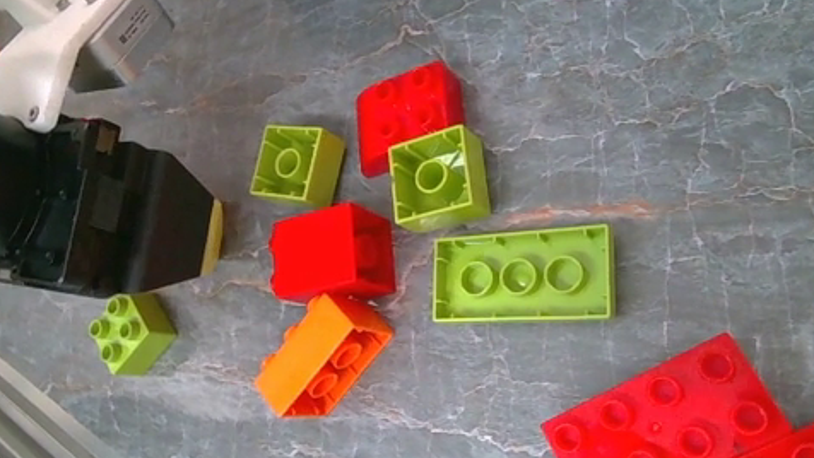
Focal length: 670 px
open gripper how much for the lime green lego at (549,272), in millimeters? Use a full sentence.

Edge to edge, the lime green lego at (549,272) spans 31 mm.

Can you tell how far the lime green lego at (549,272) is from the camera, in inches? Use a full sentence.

In this image, the depth of the lime green lego at (549,272) is roughly 9.1 in.

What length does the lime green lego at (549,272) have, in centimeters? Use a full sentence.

In the real world, the longest dimension of the lime green lego at (549,272) is about 6.5 cm.

